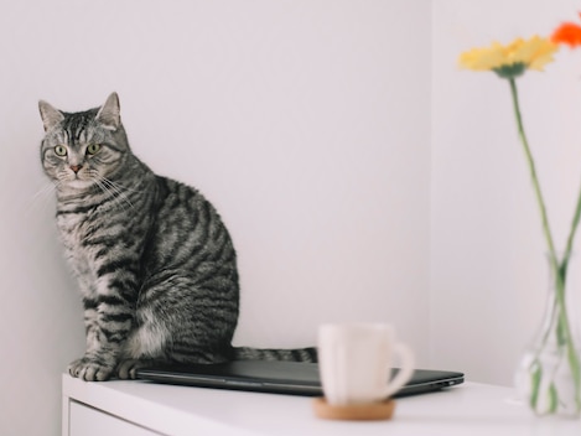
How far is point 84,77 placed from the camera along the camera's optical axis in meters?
1.70

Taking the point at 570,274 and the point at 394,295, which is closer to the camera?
the point at 570,274

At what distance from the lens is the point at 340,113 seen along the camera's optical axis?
6.68ft

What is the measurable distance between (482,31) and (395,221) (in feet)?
1.62

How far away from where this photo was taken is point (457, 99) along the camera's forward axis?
6.85 feet

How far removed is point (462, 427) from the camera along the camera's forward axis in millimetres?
1025

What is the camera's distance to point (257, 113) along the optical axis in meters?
1.92

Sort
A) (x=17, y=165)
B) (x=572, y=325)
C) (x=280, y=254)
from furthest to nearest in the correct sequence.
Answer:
(x=280, y=254) → (x=17, y=165) → (x=572, y=325)

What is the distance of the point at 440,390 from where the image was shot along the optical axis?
1367 mm

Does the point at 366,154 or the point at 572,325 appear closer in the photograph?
the point at 572,325

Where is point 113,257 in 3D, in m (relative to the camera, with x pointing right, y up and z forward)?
(-0.32, -0.07, 1.54)

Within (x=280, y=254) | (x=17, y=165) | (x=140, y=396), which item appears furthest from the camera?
(x=280, y=254)

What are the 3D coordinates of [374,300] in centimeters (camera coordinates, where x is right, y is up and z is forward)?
(20, -20, 206)

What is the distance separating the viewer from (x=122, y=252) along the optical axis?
1543 mm

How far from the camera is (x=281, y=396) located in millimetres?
1282

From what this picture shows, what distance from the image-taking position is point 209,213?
170 centimetres

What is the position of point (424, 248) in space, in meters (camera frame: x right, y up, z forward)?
(0.33, -0.08, 2.14)

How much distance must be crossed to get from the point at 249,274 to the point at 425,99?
0.67 m

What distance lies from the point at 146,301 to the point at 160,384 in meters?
0.17

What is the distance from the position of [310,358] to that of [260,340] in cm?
22

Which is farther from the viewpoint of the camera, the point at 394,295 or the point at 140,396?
the point at 394,295

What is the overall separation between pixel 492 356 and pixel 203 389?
32.7 inches

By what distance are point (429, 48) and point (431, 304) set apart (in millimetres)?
647
